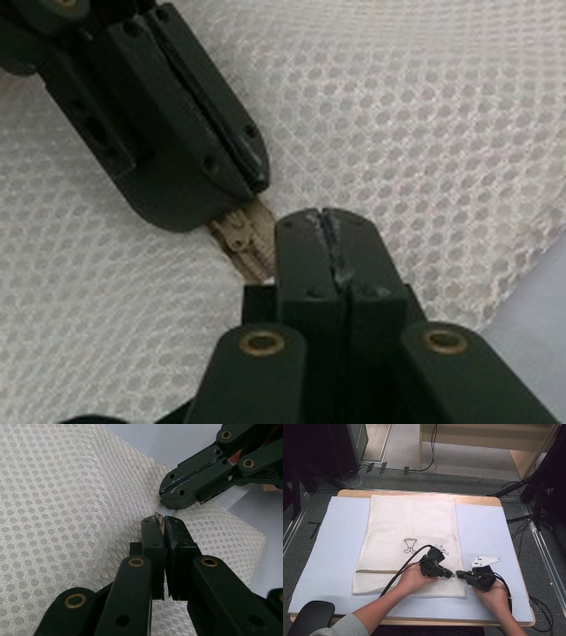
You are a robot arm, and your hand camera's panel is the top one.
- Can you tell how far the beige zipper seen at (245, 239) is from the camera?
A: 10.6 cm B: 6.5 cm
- A
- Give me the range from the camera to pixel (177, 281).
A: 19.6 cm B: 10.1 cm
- B
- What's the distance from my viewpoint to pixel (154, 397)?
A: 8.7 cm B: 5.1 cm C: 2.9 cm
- A
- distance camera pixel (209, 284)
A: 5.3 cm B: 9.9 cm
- B
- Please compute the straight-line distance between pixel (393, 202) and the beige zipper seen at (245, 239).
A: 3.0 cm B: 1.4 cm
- A
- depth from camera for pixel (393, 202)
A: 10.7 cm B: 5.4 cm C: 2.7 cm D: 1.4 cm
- A
